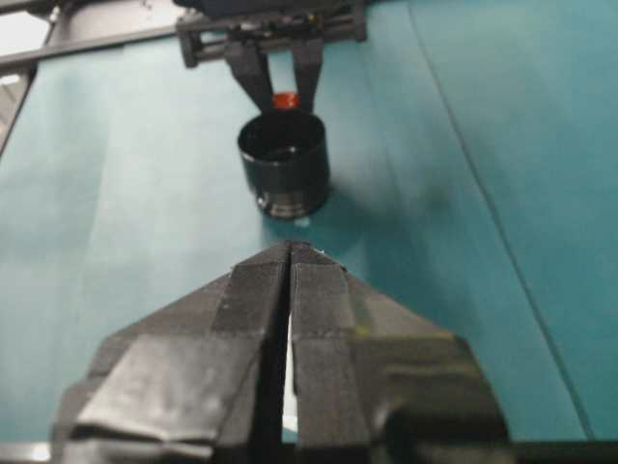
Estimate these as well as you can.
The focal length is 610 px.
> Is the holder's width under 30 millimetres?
No
